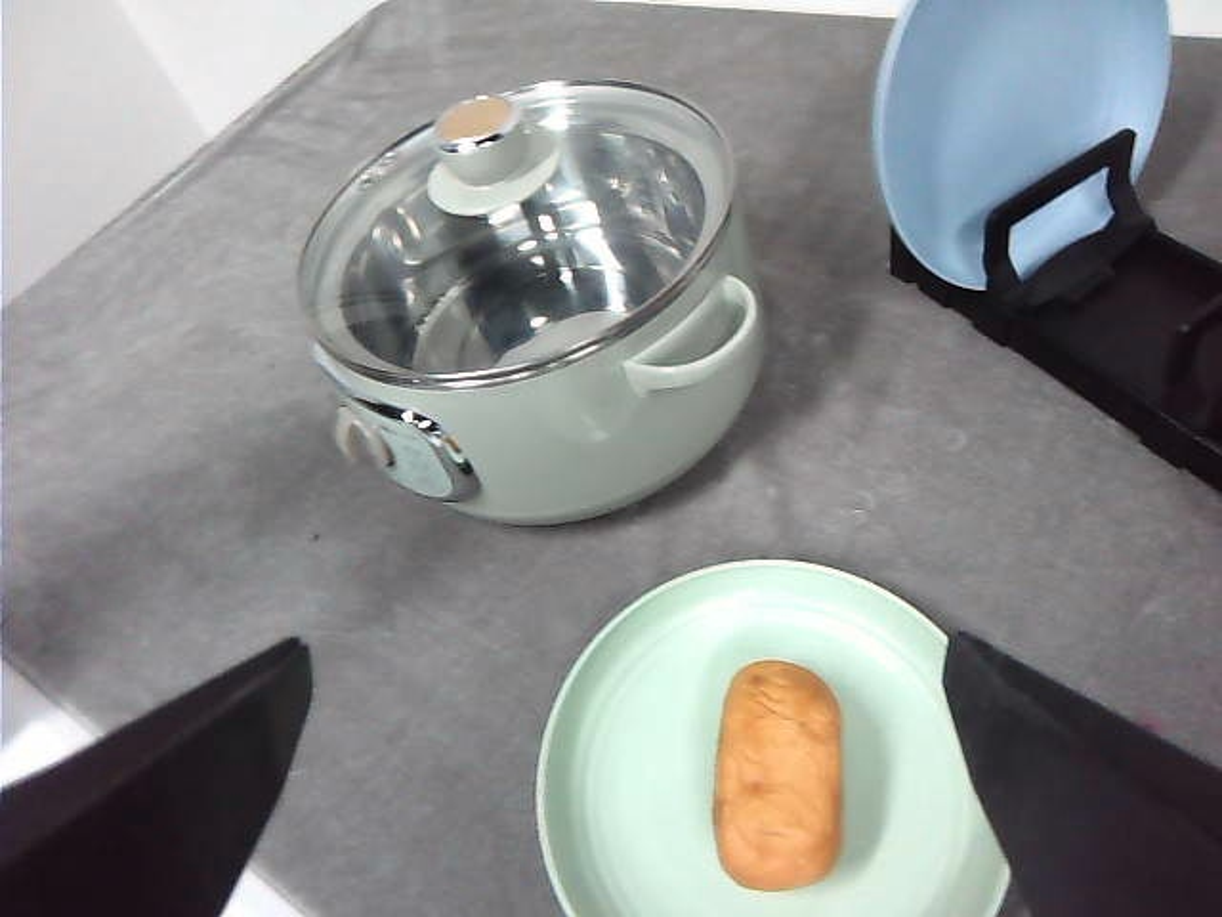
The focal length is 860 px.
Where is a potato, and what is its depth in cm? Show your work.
Position in the image: (778, 772)
Edge pixels: (715, 773), (843, 778)
Apparent span = √((843 − 715)² + (778 − 773)²) = 128 px
Real span ≈ 5.0 cm
Depth = focal length × real span / apparent span = 860 × 5.0 / 128 = 33.6 cm
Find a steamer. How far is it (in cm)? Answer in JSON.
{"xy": [524, 306], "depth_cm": 57.7}
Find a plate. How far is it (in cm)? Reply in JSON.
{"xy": [631, 765], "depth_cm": 39.7}
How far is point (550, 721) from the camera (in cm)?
39.9
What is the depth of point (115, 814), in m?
0.075
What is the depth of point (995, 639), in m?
0.405
